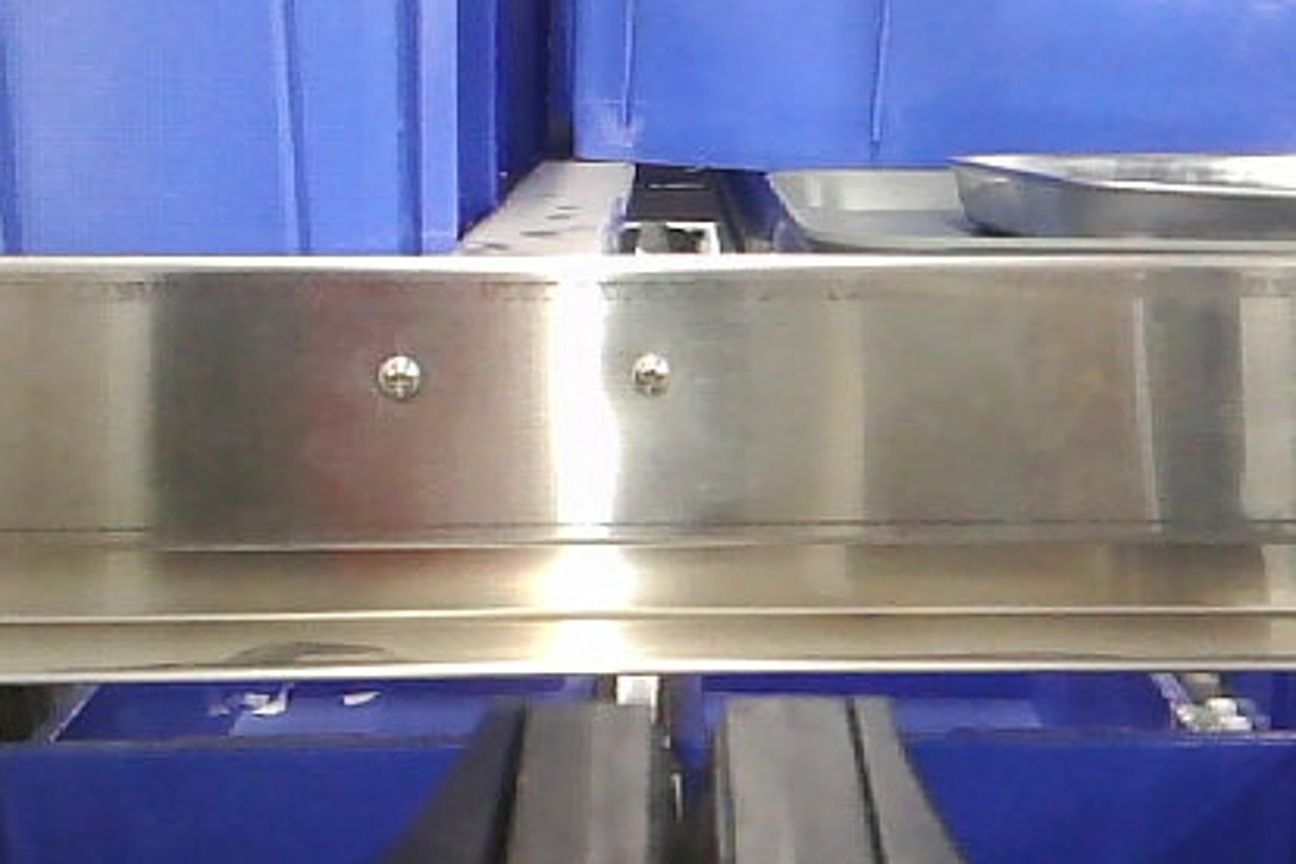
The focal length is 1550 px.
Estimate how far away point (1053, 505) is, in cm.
35.1
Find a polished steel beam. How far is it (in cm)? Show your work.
Pixel: (946, 408)
Endpoints: (694, 260), (695, 663)
Apparent size = √((695 - 694)² + (663 - 260)²) = 403 px
Actual size ≈ 9.3 cm
Distance = focal length × actual size / apparent size = 1550 × 9.3 / 403 = 35.8 cm
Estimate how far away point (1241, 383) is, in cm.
34.7
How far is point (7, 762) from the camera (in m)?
0.88
